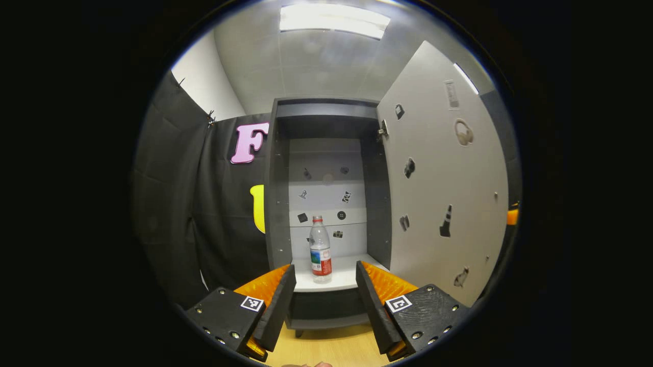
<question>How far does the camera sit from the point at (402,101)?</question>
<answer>33.9 cm</answer>
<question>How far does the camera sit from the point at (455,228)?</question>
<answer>19.9 cm</answer>
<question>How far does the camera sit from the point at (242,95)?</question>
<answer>222.7 cm</answer>
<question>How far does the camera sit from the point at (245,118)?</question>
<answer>110.5 cm</answer>
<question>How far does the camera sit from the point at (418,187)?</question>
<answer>32.4 cm</answer>
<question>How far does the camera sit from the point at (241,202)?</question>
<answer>87.3 cm</answer>
